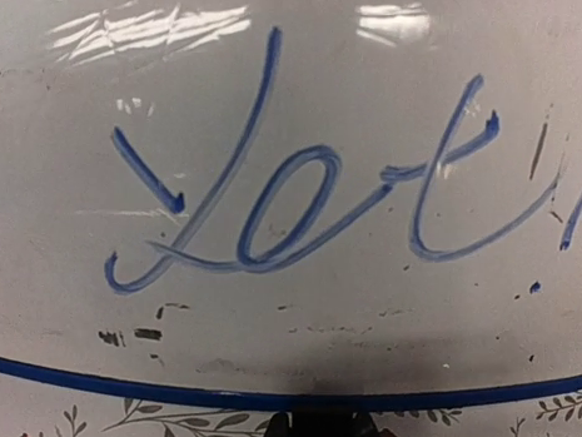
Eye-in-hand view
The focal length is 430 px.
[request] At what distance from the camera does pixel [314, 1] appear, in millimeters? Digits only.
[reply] 62
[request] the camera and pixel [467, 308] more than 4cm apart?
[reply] yes
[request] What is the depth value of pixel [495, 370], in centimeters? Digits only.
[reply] 9.3
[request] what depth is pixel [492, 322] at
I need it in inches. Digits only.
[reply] 3.4
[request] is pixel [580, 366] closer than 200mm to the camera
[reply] yes
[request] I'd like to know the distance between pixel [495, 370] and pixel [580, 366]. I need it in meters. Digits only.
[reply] 0.030
